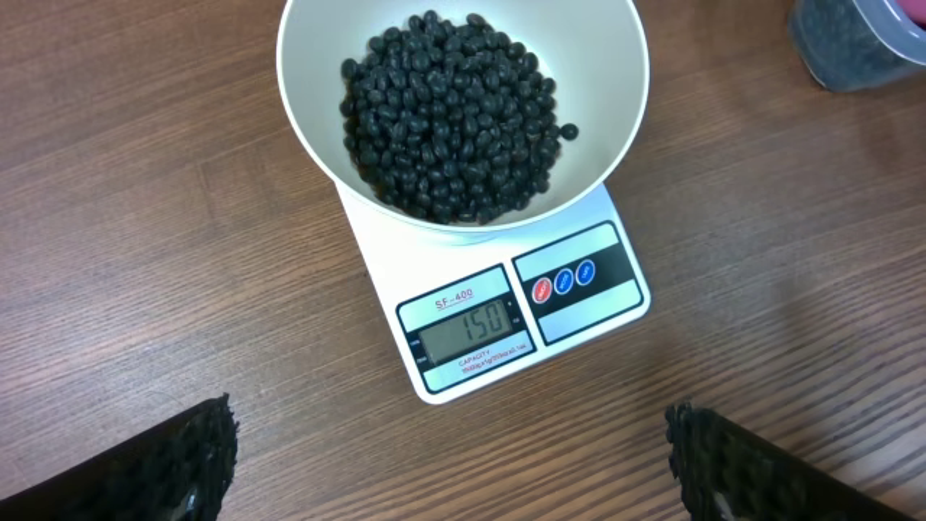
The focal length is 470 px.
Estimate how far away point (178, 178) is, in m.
0.295
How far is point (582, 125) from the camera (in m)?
0.261
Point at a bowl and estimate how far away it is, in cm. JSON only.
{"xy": [583, 36], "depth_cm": 25.1}
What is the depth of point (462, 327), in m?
0.271
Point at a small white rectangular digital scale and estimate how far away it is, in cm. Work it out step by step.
Location: (502, 297)
Edge pixels: (381, 299), (614, 206)
Size in pixels = √((614 - 381)² + (299 - 206)²) = 251 px
Physical size ≈ 15.0 cm
Depth = focal length · physical size / size in pixels = 470 · 15.0 / 251 = 28.1 cm
